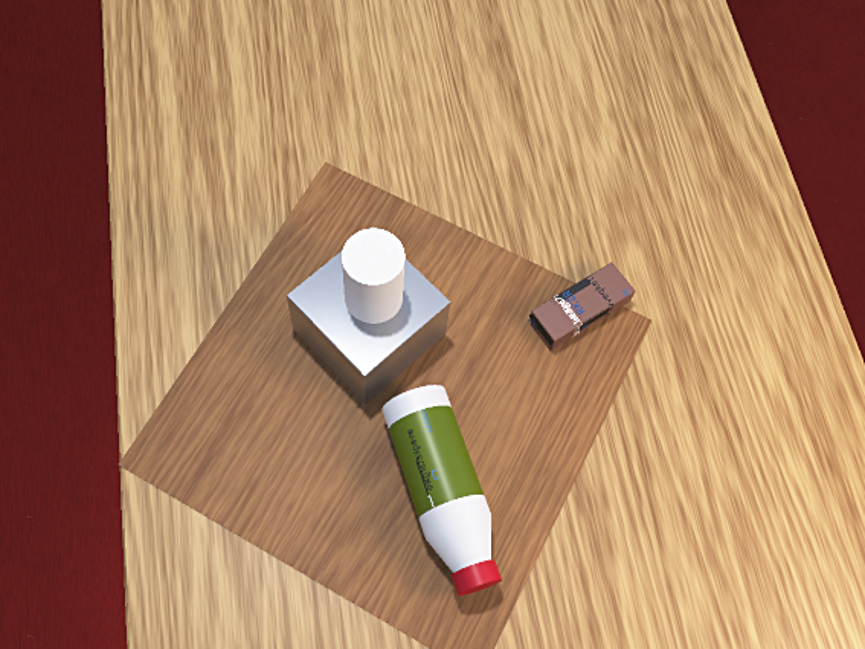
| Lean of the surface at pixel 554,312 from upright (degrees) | 90 |
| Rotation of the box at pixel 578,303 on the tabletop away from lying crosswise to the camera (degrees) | 34 |
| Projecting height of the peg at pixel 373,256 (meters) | 0.061 |
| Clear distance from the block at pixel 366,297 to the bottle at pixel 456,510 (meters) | 0.016 |
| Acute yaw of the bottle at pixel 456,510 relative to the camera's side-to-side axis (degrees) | 71 |
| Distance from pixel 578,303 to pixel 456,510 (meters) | 0.184 |
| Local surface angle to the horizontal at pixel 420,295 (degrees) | 0 |
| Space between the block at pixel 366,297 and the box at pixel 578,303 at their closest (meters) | 0.062 |
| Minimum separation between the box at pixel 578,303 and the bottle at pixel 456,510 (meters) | 0.087 |
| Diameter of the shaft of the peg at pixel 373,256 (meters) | 0.040 |
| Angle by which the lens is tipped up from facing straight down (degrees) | 23 |
